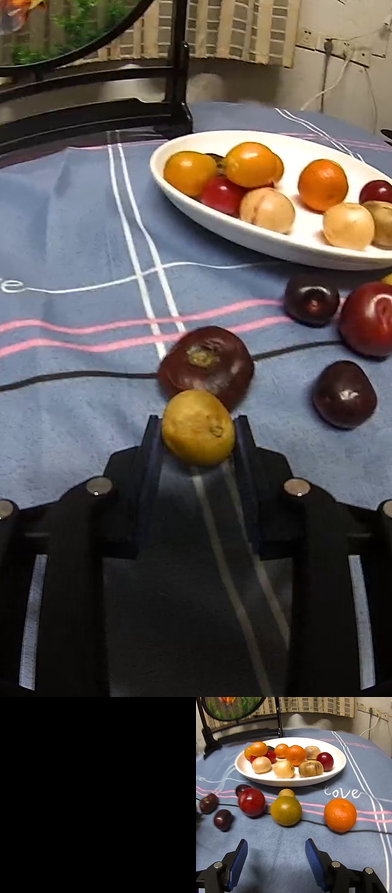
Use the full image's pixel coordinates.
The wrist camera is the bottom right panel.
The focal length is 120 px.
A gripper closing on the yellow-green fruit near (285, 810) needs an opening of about 4 cm.
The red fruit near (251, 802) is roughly 4 cm across.
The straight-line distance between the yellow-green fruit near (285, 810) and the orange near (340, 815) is 6 cm.
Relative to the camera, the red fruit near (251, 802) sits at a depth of 16 cm.
